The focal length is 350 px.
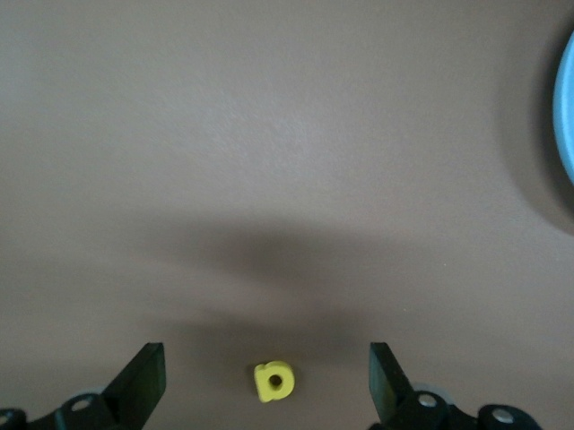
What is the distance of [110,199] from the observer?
22.8 cm

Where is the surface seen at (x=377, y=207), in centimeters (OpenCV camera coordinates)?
(6.0, -0.8, 23.9)

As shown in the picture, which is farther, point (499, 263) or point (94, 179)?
point (499, 263)

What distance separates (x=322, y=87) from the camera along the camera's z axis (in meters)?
0.229

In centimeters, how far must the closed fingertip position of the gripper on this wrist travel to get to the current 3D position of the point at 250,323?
8.0

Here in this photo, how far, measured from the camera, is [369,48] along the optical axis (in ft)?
0.751

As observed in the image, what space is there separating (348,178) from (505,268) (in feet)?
0.434

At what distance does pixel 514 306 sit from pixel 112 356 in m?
0.288

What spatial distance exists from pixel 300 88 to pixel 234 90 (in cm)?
4.3

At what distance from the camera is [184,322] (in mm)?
238

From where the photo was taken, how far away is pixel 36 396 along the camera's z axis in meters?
0.236

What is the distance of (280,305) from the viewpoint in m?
0.241

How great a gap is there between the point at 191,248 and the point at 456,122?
200 millimetres

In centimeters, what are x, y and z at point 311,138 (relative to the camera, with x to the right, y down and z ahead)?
(1.5, -5.4, 23.2)

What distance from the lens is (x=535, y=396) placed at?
25.9cm

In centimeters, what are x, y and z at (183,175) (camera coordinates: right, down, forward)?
(-7.0, -2.9, 22.9)

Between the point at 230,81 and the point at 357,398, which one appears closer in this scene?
the point at 230,81

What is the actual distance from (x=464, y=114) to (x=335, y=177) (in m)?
0.099

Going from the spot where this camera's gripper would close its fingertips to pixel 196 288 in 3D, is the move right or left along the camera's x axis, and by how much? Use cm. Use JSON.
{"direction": "left", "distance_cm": 5.3}

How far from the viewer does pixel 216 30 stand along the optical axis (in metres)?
0.222

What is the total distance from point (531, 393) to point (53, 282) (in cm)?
35.2

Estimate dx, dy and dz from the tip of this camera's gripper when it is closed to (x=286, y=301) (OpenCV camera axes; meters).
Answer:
(0.008, -0.005, 0.077)

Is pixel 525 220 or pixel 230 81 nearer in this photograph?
pixel 230 81

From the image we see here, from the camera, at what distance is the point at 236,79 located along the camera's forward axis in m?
0.226

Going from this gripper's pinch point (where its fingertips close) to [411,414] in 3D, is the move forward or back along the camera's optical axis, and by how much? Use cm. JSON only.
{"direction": "back", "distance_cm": 6.6}
